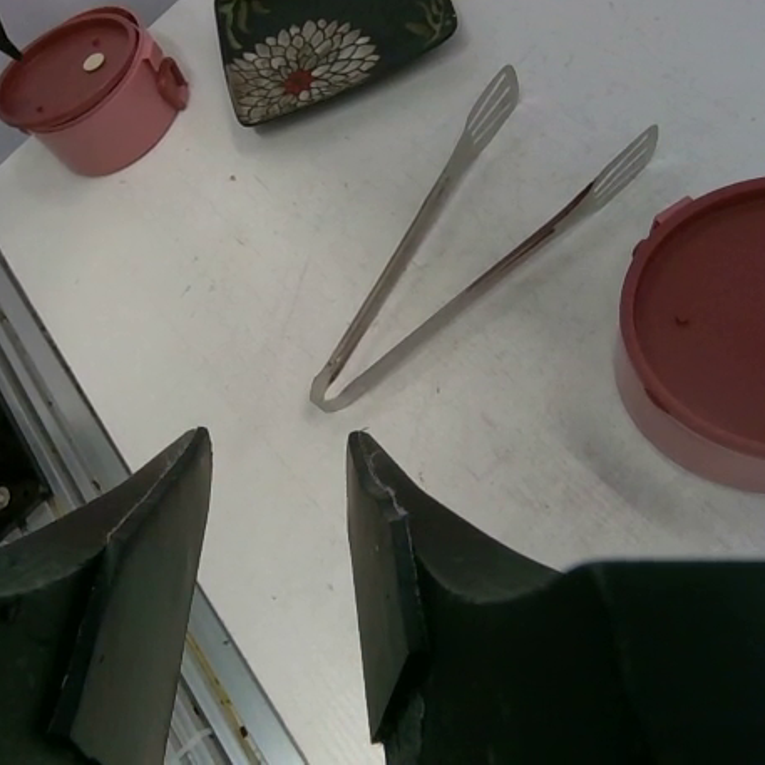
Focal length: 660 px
Ignoring left-right and up-down, how far ahead of the fingers along the approach axis is the lid near (730, 300)?
A. 14.8 centimeters
B. 46.5 centimeters
C. 26.2 centimeters
A. 14.8 centimeters

The gripper must shift which way to line up with the lid near (730, 300), left or right?
A. right
B. left
A. right

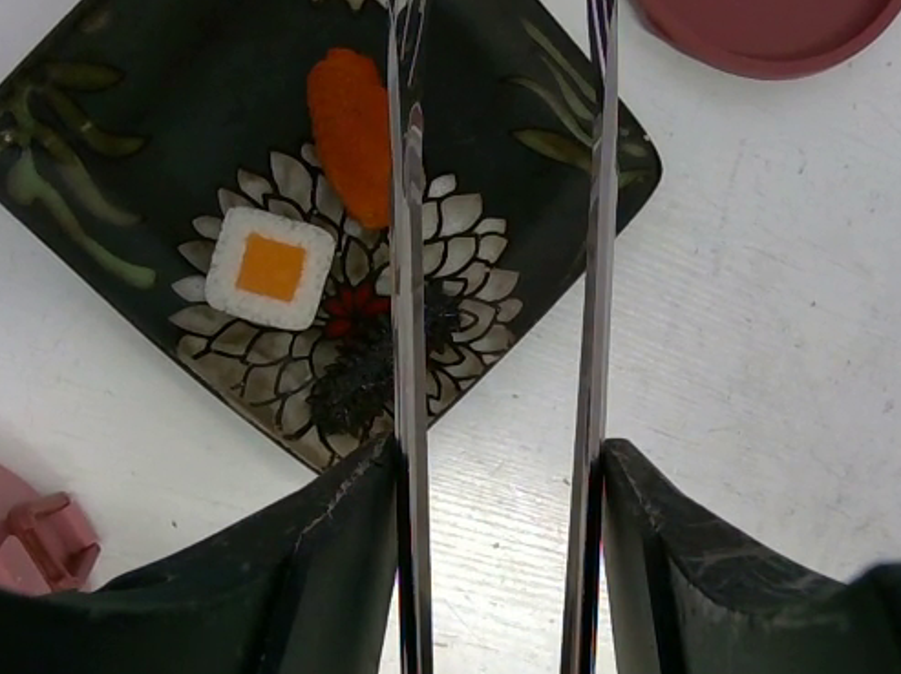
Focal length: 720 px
Ignoring left-right and up-down, how far ahead of the fingers along the approach axis is the floral plate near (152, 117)?
A. 15.9 centimeters
B. 7.3 centimeters
C. 34.8 centimeters
D. 76.2 centimeters
A. 15.9 centimeters

The gripper must shift which way to line up with the floral plate, left or right?
A. left
B. right
A. left

